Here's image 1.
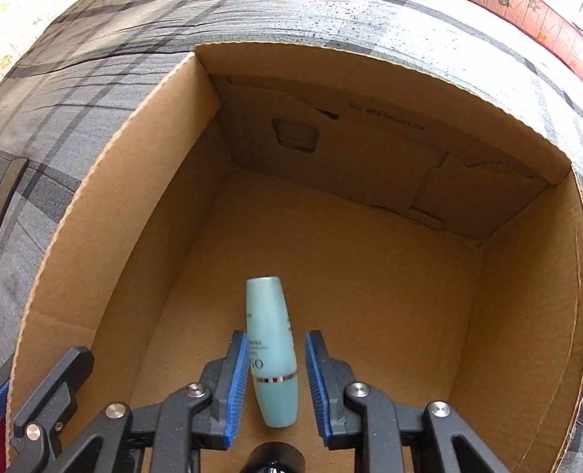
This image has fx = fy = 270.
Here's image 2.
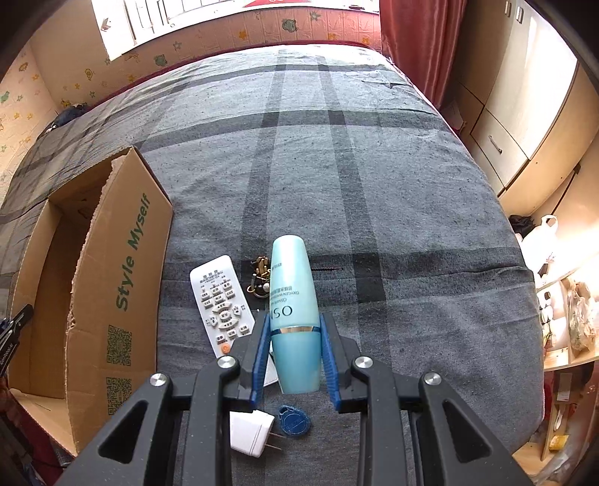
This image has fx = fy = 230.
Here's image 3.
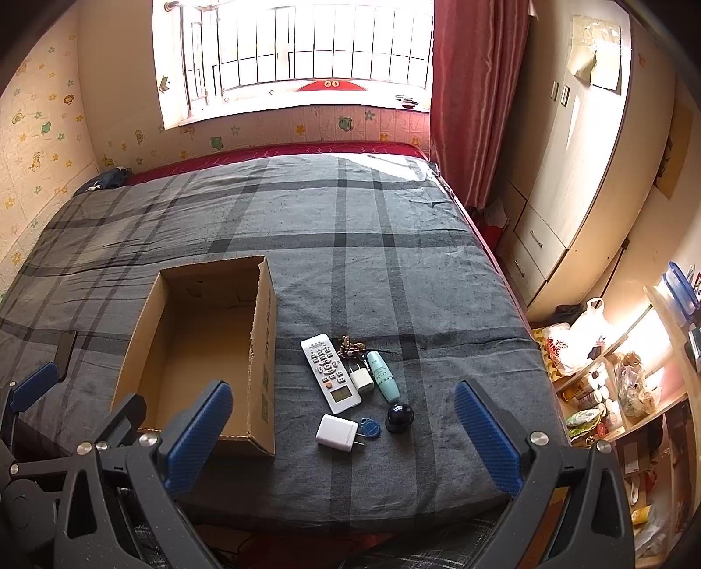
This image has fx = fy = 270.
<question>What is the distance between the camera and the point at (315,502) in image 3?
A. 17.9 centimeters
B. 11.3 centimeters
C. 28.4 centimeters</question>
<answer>C</answer>
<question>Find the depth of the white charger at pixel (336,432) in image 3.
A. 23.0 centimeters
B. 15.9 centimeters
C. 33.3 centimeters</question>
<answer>C</answer>
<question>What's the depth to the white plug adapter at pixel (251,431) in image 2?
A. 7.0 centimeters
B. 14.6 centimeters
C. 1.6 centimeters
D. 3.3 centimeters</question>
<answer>B</answer>
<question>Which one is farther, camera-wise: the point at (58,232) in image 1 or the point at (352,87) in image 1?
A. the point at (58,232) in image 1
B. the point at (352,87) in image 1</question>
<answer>B</answer>
